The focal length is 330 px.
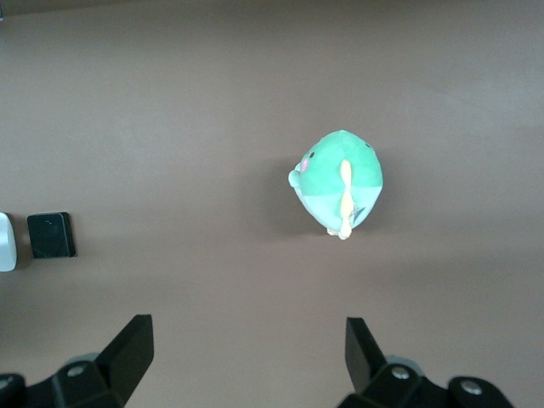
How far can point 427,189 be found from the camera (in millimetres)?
552

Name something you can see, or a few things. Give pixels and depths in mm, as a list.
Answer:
- phone (51, 235): 601 mm
- mouse (7, 242): 597 mm

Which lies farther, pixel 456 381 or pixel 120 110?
pixel 120 110

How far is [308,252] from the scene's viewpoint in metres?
0.58

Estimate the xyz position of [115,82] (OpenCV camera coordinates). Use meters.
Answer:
(-0.278, -0.216, 0.570)

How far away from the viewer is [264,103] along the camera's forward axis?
555 mm

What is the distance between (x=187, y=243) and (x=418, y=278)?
41.4 centimetres

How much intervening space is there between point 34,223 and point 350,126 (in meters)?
0.59

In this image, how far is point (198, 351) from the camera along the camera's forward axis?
62.1 cm

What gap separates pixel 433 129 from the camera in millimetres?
539

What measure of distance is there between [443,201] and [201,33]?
496 millimetres

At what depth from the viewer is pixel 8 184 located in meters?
0.61

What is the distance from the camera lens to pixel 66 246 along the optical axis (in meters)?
0.60

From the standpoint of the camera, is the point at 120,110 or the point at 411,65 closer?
the point at 411,65

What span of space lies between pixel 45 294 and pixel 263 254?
1.429 ft

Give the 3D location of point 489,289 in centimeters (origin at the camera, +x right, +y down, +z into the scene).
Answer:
(37.2, 14.6, 56.4)

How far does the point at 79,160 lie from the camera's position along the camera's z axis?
59.3 centimetres

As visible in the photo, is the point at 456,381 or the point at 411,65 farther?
the point at 411,65
